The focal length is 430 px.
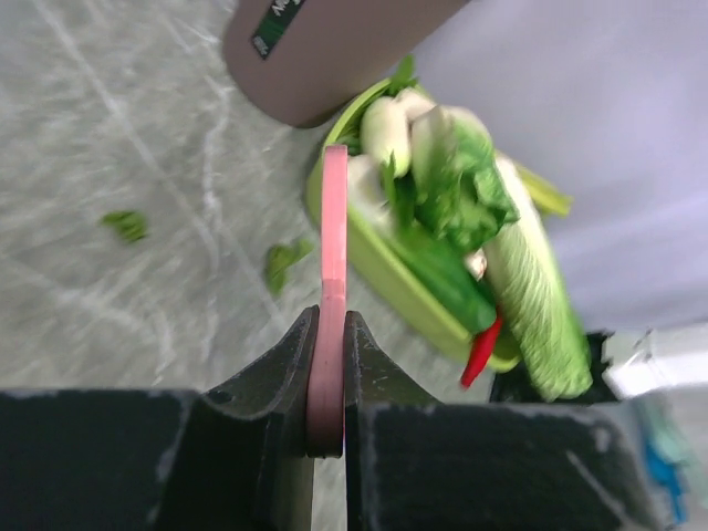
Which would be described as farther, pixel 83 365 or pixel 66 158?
pixel 66 158

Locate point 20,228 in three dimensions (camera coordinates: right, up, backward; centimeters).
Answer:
(-24.4, 2.9, -31.5)

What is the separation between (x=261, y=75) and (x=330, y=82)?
7.2 cm

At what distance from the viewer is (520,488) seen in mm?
31

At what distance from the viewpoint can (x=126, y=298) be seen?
0.345m

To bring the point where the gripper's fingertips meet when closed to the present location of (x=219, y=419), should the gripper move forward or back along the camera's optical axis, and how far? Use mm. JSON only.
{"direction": "back", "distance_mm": 112}

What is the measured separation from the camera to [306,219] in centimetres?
48.9

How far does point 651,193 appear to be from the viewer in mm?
653

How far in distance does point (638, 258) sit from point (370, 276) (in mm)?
532

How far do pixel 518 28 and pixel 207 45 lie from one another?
40.2 cm

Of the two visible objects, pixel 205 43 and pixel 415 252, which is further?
pixel 205 43

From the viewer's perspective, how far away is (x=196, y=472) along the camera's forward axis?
0.107 feet

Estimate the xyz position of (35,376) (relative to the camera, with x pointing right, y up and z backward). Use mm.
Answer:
(-217, -74, -293)

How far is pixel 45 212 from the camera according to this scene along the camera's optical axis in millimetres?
328

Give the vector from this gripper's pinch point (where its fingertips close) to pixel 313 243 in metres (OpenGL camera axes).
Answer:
(-0.037, 0.045, -0.335)

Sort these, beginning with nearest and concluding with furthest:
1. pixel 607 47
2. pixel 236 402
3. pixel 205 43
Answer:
pixel 236 402 → pixel 205 43 → pixel 607 47

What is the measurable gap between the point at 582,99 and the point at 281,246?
1.563ft

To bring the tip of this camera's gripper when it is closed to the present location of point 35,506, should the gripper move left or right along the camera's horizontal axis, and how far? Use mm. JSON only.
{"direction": "left", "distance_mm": 16}

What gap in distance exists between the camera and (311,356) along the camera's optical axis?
0.323 ft

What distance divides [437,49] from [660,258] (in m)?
0.506

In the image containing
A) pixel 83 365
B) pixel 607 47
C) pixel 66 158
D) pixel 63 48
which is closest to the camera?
pixel 83 365

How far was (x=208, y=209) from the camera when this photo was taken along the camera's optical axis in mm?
416

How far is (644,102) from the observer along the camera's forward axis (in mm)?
576

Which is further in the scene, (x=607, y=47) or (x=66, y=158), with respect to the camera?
(x=607, y=47)

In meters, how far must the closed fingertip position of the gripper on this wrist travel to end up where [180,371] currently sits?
0.253

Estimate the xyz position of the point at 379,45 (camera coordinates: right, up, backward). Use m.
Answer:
(0.026, 0.212, -0.410)

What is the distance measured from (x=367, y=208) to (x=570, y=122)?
38.2cm
